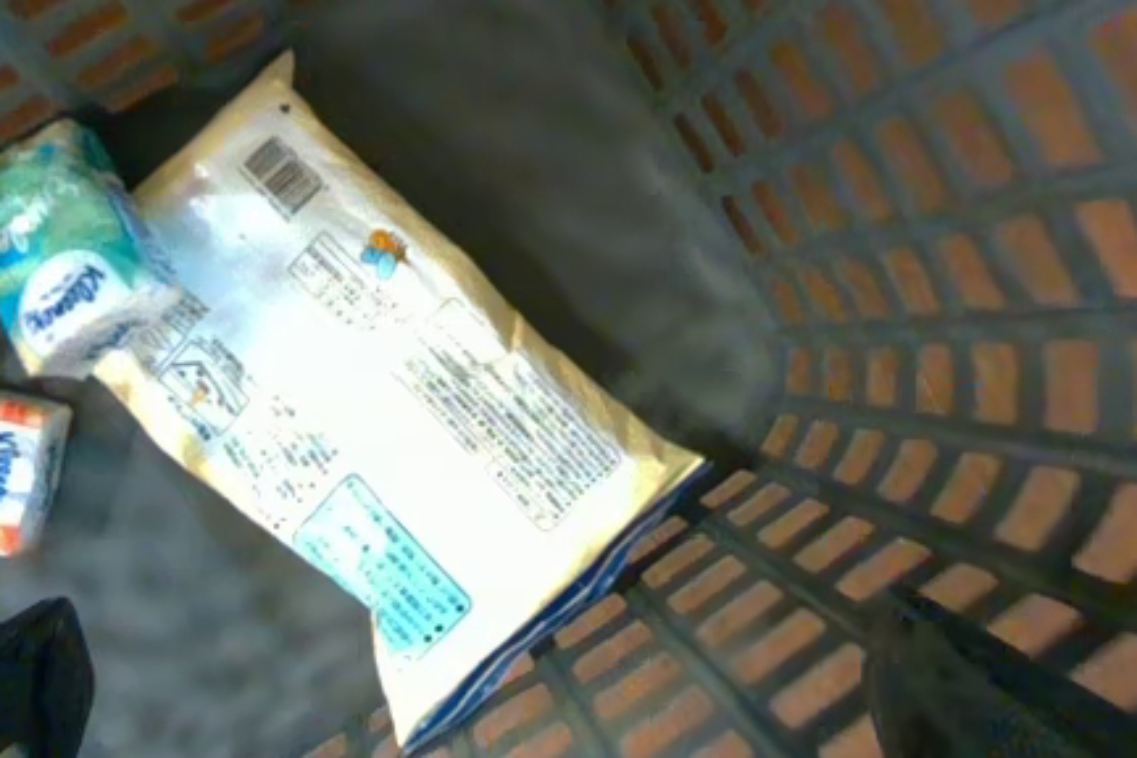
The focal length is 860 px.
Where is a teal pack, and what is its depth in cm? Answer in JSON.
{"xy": [75, 272], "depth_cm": 25.6}
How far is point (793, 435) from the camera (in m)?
0.314
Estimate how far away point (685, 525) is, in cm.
30.8
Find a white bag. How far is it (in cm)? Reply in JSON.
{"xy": [343, 385], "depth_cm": 29.1}
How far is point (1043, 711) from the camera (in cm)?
6.9
